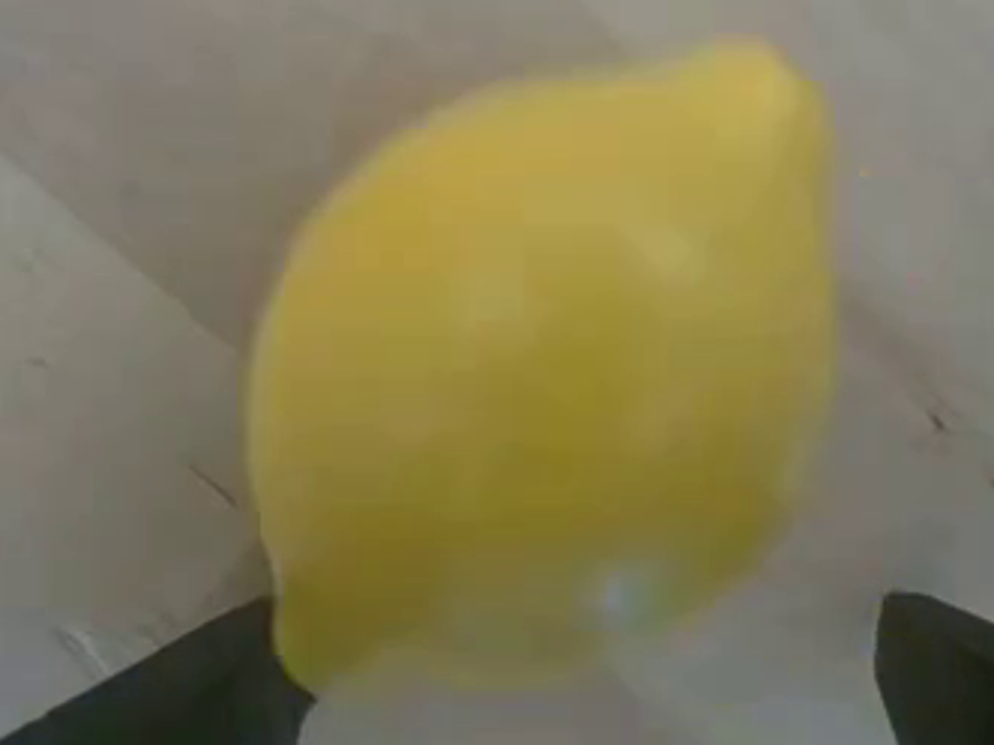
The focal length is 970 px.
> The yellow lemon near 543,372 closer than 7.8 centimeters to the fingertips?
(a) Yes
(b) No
a
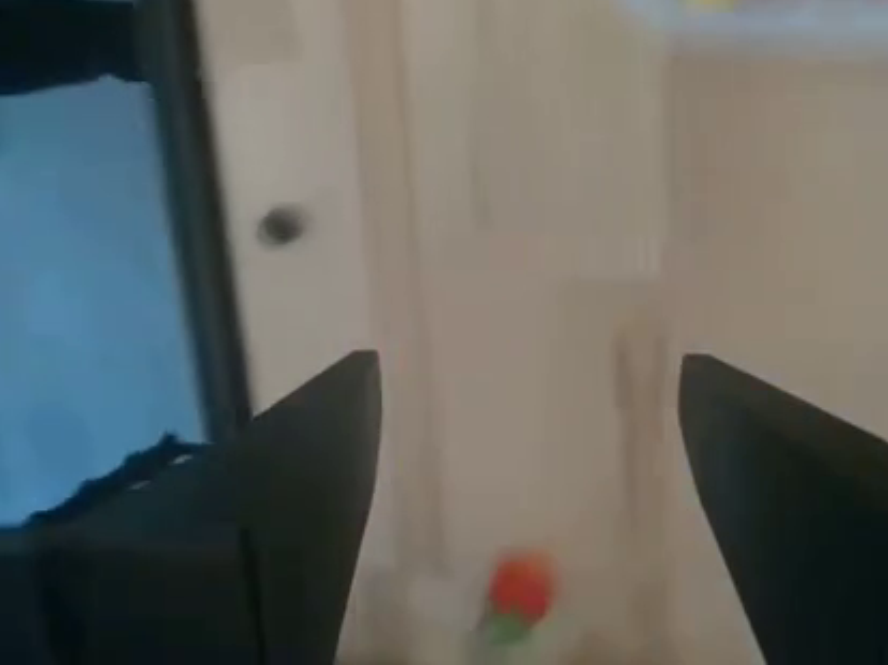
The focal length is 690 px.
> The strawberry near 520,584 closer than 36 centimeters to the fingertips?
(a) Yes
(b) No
a
